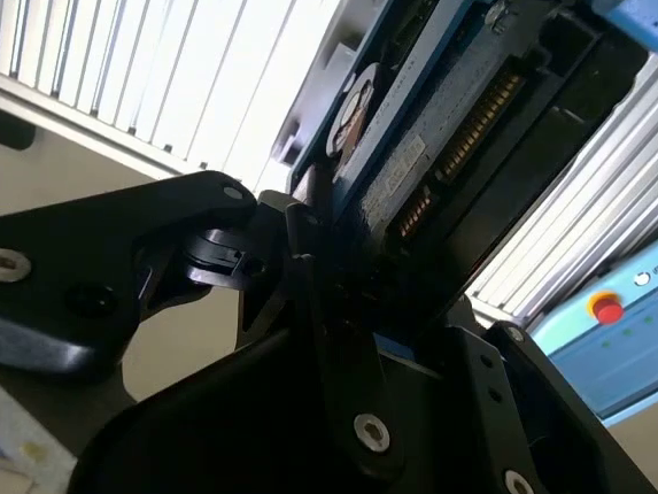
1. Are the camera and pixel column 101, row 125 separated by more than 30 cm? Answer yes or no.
yes
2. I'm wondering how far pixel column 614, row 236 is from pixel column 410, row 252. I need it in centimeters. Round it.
around 50 cm
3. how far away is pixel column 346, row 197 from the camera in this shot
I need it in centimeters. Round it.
around 14 cm
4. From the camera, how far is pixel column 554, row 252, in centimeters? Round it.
around 52 cm
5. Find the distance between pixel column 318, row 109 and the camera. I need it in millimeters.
around 450 mm
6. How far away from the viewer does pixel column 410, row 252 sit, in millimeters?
around 107 mm
